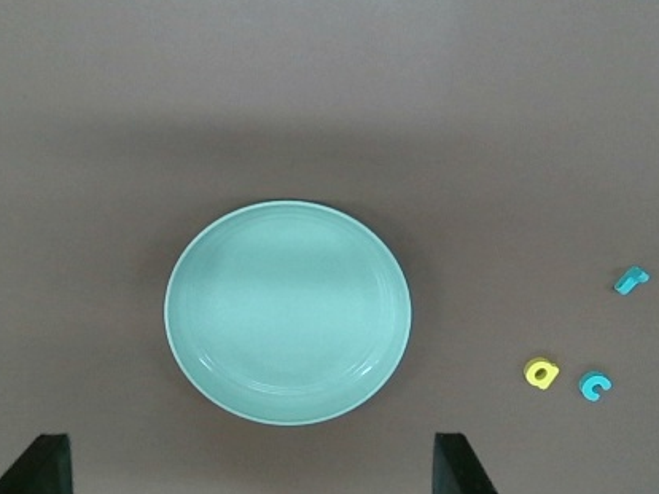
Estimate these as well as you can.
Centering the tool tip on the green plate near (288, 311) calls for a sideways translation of 0.6 cm to the right.
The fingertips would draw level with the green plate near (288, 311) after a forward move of 35.2 cm.
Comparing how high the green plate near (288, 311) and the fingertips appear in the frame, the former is higher.
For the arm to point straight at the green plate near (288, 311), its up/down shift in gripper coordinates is 5.1 cm down.
